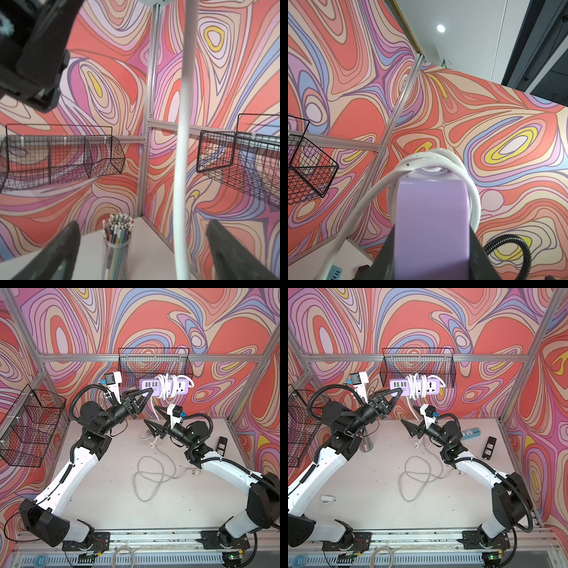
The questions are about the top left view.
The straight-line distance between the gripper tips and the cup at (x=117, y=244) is 15.7 in.
